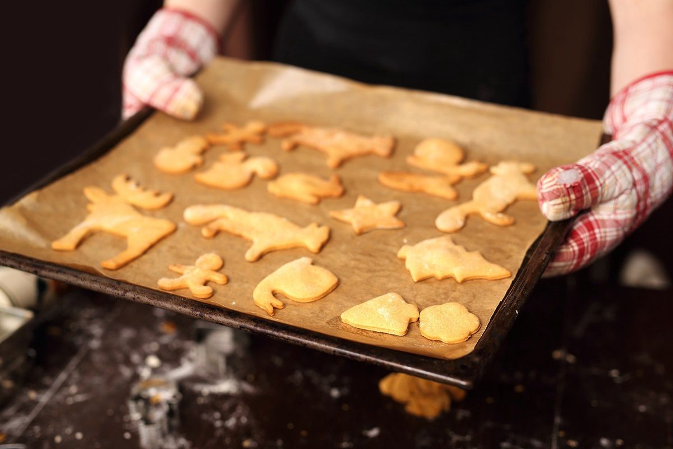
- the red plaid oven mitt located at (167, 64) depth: 40.6in
